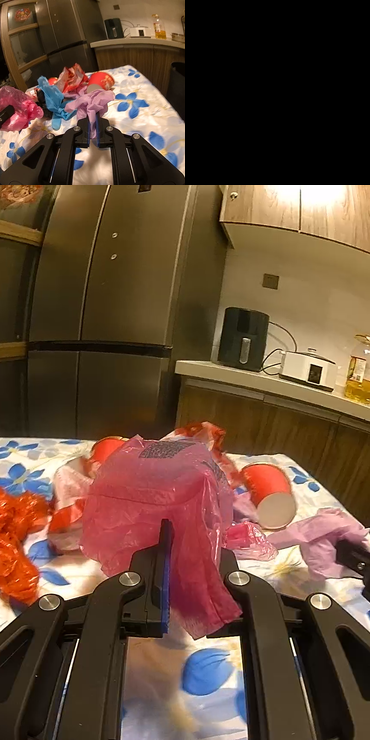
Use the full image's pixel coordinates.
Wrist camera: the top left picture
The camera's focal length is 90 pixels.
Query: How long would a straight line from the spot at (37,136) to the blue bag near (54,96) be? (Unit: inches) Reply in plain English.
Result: I get 4.8in.
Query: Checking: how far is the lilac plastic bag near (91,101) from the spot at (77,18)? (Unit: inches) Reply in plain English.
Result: About 33.9in apart.
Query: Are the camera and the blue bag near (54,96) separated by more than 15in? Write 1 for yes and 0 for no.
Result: 0
